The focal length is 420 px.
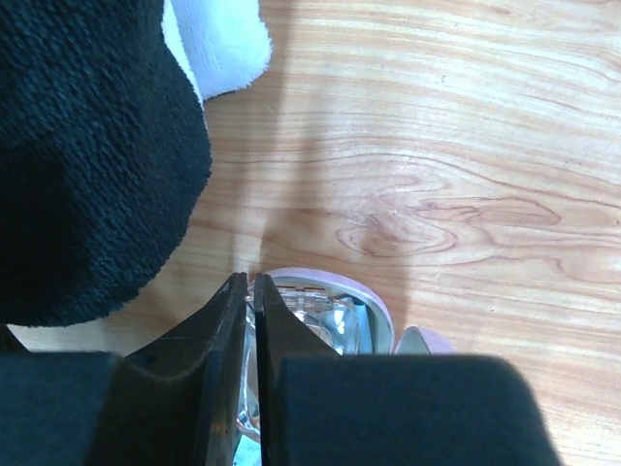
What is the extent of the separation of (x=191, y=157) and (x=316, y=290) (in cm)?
8.1

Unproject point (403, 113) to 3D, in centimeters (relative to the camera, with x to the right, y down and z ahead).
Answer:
(3.2, -4.2, 15.0)

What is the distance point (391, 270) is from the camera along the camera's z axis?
0.563 feet

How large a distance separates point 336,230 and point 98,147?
4.19 inches

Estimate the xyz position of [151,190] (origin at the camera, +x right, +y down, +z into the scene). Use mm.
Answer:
(-34, -9, 86)

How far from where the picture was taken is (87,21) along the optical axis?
61 mm

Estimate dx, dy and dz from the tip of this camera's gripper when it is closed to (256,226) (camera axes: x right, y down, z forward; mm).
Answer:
(0, -21, 16)

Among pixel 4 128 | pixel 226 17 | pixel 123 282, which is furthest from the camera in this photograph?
pixel 226 17

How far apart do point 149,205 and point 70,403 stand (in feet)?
0.202

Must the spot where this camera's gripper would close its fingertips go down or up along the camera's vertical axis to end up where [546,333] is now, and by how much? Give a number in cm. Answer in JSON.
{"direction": "down", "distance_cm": 2.3}

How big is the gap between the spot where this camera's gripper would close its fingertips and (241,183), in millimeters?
39

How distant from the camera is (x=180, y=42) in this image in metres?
0.116

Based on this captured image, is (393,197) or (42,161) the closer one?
(42,161)

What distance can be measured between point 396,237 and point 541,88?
0.070m

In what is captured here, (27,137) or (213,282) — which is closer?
(27,137)

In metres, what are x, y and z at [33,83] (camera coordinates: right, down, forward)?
(-0.043, -0.024, 0.061)

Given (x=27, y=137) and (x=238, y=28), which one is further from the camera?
(x=238, y=28)

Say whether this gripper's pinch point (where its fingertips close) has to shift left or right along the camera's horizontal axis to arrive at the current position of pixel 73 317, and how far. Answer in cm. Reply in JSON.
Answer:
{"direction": "left", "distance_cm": 3.1}

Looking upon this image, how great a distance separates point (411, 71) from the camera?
0.145 meters

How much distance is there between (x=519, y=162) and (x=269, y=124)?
0.298 ft

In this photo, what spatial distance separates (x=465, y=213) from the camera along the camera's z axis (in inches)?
6.44

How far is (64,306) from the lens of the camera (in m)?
0.084

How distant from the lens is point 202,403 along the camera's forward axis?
0.218 feet

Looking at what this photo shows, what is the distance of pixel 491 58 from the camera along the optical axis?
0.145m

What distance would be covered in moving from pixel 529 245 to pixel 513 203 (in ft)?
0.061

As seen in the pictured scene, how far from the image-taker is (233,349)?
11.4 centimetres

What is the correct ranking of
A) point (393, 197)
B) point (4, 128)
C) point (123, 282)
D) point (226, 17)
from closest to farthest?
point (4, 128), point (123, 282), point (226, 17), point (393, 197)
